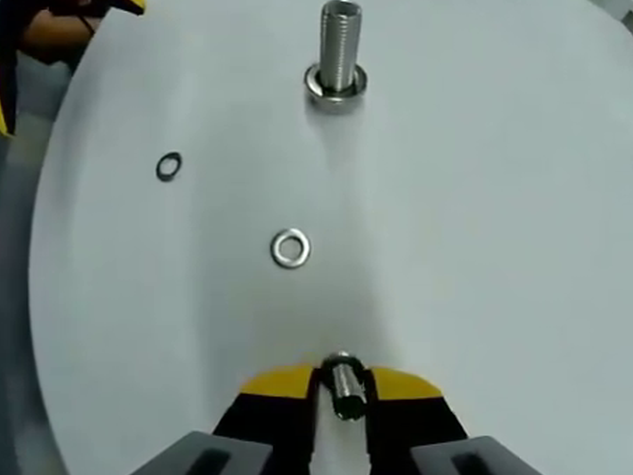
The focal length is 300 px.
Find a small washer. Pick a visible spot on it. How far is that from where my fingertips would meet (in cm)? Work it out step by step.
Where the fingertips would meet: pixel (337, 375), depth ≈ 12.5 cm
Small washer: pixel (291, 234), depth ≈ 14.5 cm
Ahead = object depth - fingertip depth = 14.5 - 12.5 = 2.0 cm
Right of the fingertips ≈ -2.2 cm
Down from the fingertips ≈ -6.4 cm
Total distance = √(ahead² + right² + down²) = √(2.0² + (-2.2)² + (-6.4)²) = 7.1 cm
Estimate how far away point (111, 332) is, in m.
0.128
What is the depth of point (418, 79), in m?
0.176
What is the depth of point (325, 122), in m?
0.163
